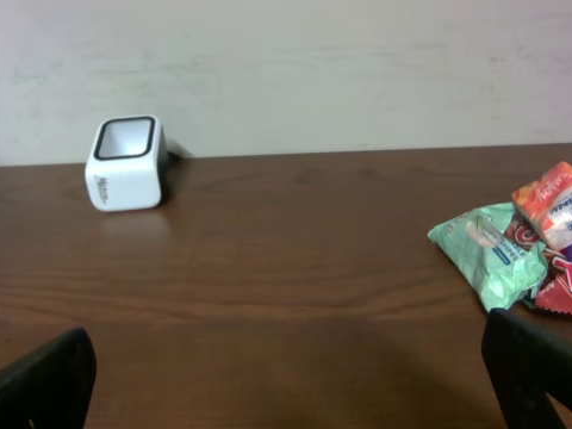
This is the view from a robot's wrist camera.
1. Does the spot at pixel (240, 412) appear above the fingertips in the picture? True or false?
False
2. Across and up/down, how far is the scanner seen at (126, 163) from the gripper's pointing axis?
Left: 185 millimetres; down: 69 millimetres
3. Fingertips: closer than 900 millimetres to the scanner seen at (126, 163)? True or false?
True
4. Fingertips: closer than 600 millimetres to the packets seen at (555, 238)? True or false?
True
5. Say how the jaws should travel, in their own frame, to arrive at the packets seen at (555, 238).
Right: 216 millimetres; down: 71 millimetres; forward: 193 millimetres
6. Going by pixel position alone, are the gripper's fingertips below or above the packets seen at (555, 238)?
Below
